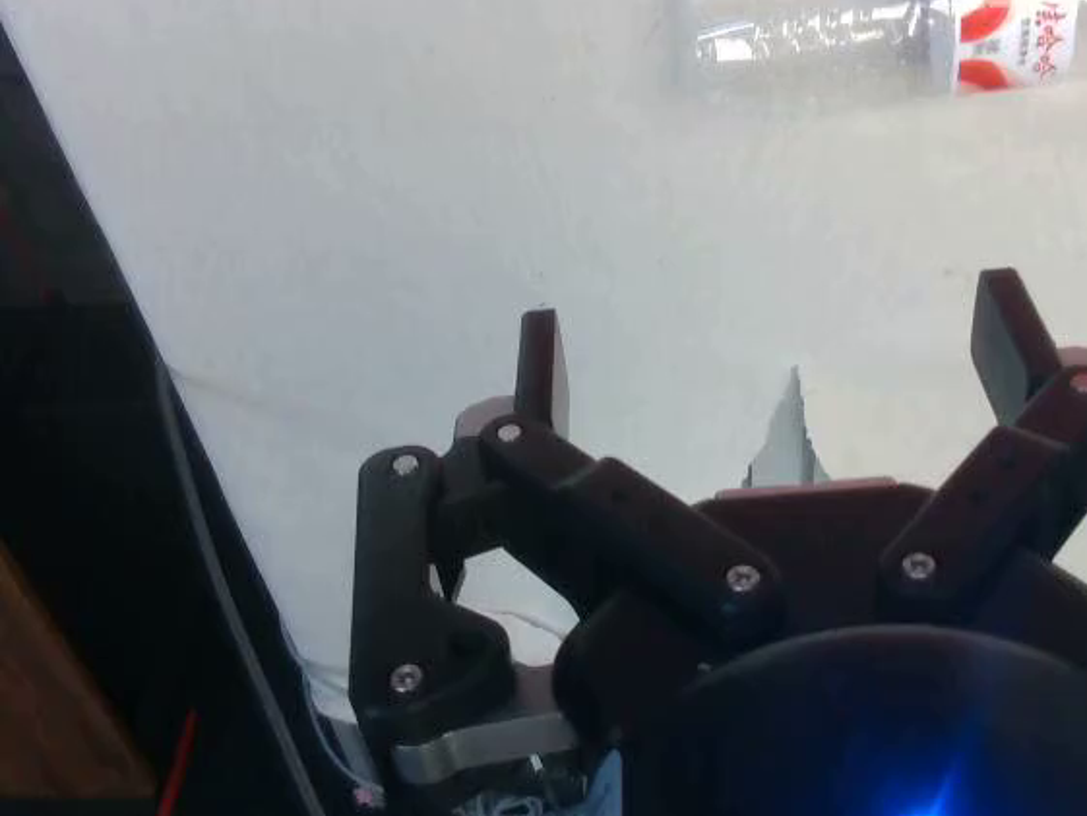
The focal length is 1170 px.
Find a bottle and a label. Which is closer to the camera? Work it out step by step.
Bottle: pixel (841, 49), depth ~ 54.0 cm
Label: pixel (1018, 39), depth ~ 47.9 cm
Comparison: 47.9 < 54.0
Closer: label
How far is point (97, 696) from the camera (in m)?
1.009
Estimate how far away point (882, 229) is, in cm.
61.8
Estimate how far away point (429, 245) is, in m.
0.630
